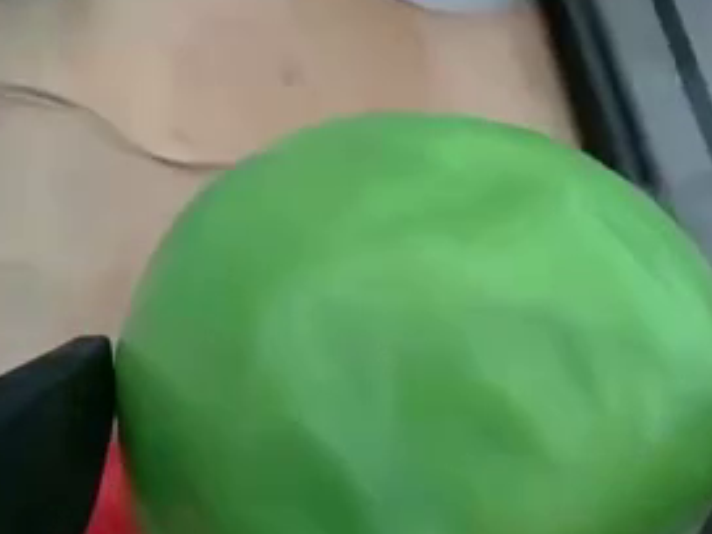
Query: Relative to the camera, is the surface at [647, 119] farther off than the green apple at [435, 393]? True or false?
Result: true
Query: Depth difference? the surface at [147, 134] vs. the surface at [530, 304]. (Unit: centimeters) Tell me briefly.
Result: Roughly 19.6 cm farther from the camera.
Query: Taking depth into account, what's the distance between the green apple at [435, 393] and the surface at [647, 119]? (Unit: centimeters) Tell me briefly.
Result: Roughly 30.3 cm in a straight line.
